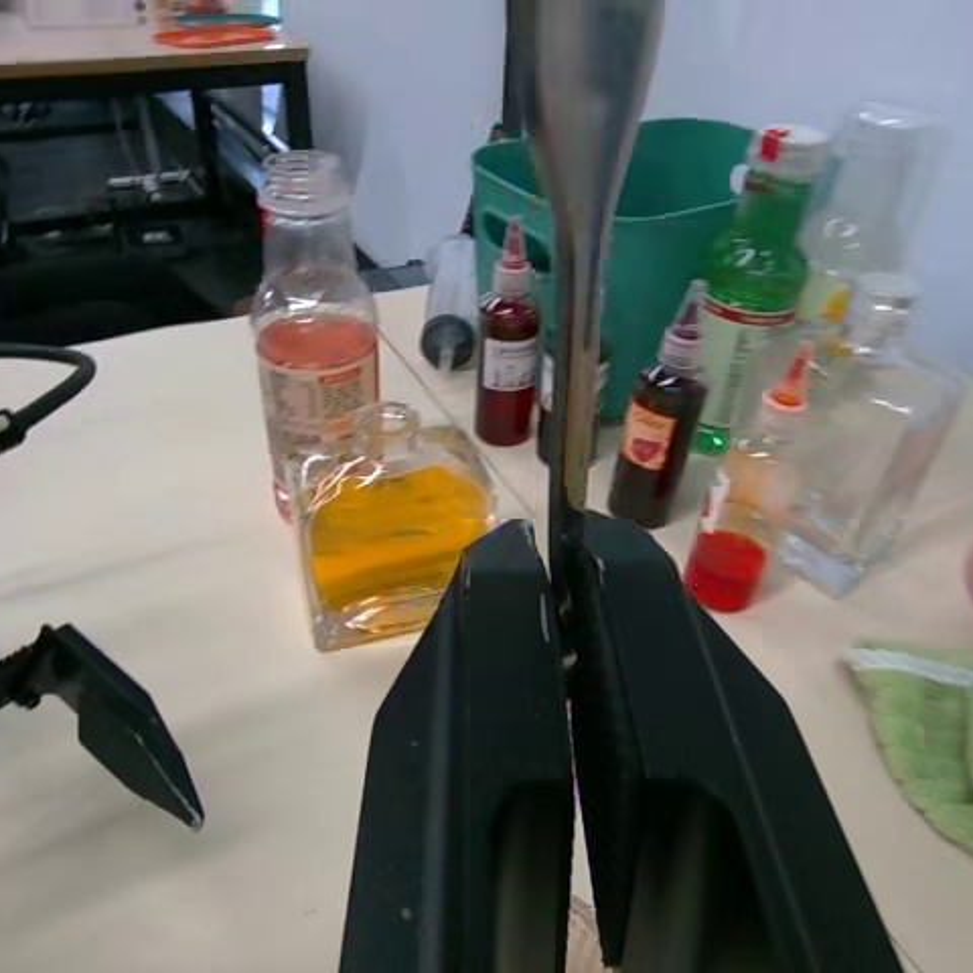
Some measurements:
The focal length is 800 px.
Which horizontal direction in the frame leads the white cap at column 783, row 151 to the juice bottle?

Left.

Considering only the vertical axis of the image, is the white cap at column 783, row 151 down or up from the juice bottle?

Up.

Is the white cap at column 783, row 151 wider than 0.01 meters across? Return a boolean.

True

